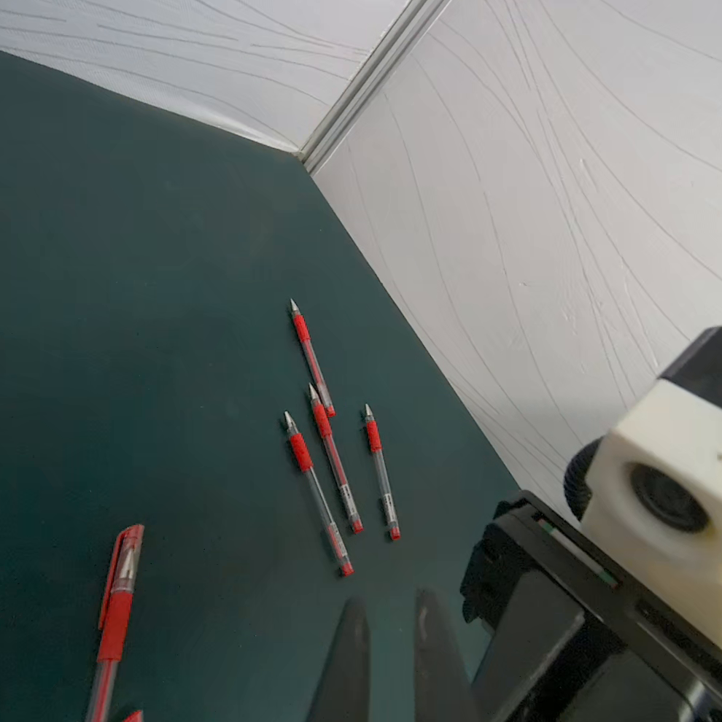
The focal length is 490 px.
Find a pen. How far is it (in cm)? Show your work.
Location: (319, 414)
Endpoints: (309, 385), (359, 532)
Apparent span = √((359 − 309)² + (532 − 385)²) = 155 px
Physical span ≈ 13.5 cm
Distance from the camera = focal length × physical span ÷ apparent span = 490 × 13.5 ÷ 155 = 42.7 cm
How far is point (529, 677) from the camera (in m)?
0.144
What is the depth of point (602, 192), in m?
0.631
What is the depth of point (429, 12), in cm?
72.1
